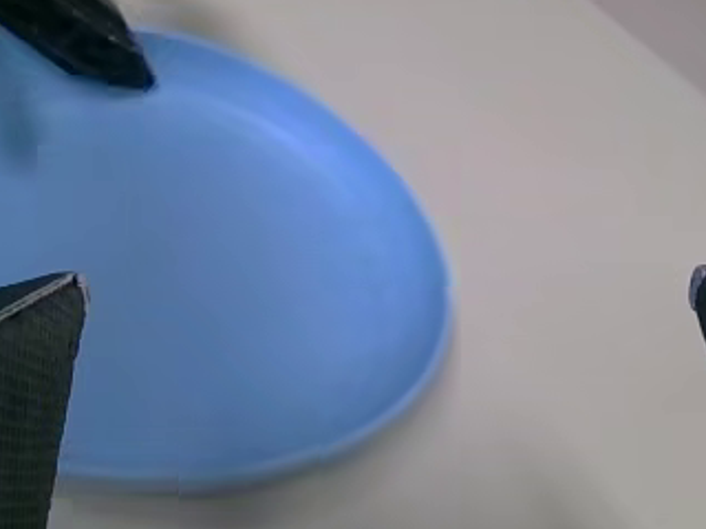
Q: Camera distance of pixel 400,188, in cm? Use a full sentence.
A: In this image, the depth of pixel 400,188 is roughly 32.0 cm.
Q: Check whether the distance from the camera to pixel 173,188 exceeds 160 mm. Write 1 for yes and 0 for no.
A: 1
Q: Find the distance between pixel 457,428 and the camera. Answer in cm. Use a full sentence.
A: From where the picture was taken, pixel 457,428 is about 25.9 cm away.
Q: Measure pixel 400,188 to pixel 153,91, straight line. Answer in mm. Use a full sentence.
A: Pixel 400,188 and pixel 153,91 are 99 mm apart.
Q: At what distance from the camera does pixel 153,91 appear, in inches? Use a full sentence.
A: Relative to the camera, pixel 153,91 sits at a depth of 12.7 in.
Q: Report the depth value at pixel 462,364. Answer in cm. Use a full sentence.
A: Pixel 462,364 appears at a camera distance of 28.2 cm.
